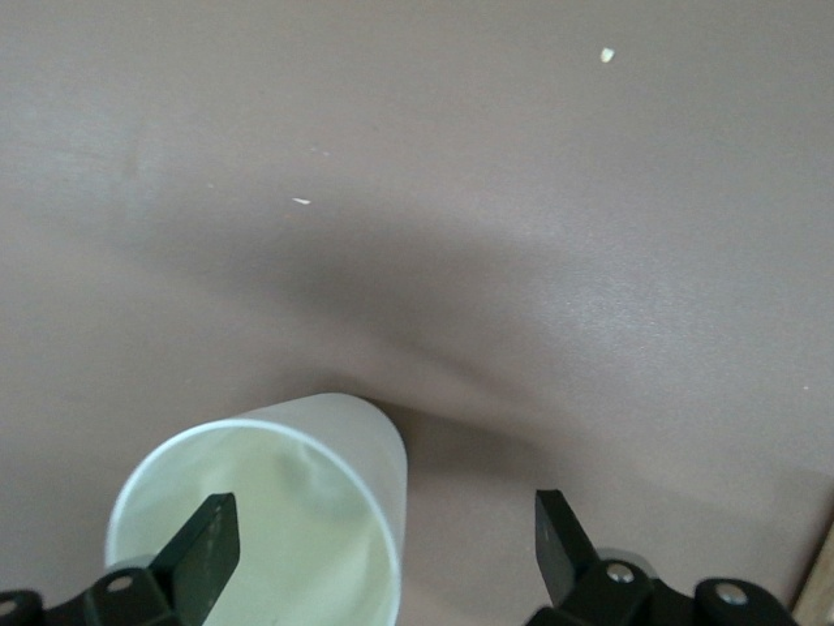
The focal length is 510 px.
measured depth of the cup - 20.1 cm.
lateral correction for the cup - Left.
